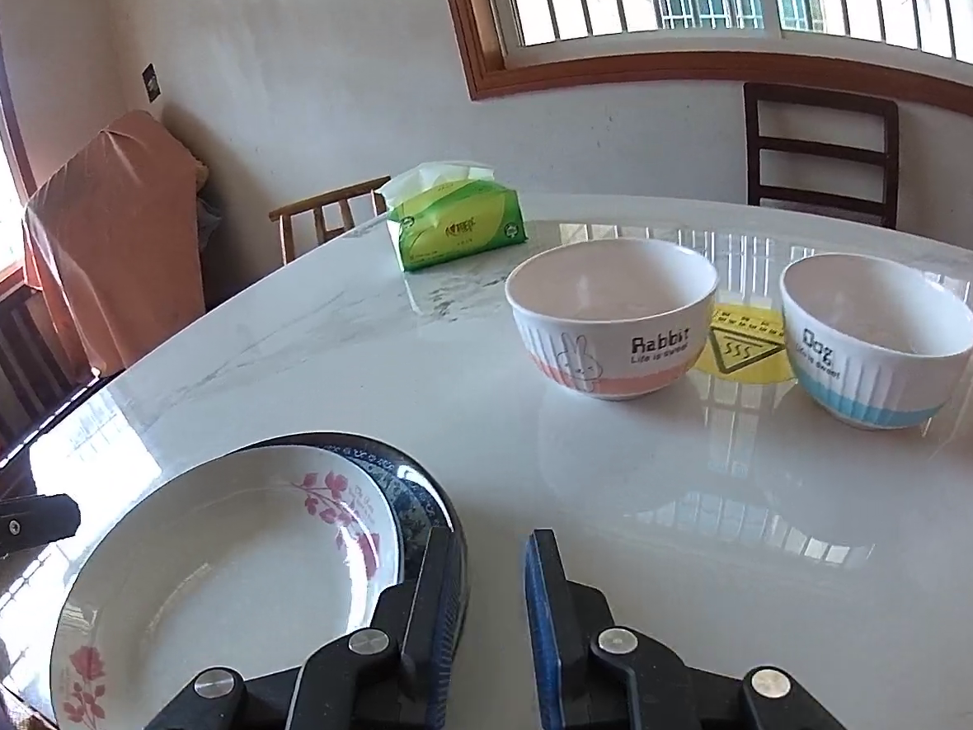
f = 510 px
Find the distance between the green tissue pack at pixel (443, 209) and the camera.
It's about 46.4cm away.
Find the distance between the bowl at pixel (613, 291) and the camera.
It's about 29.5cm away.
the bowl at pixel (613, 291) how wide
It's about 9.3cm across.
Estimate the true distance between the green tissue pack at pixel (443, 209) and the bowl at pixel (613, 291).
I get 24.2cm.
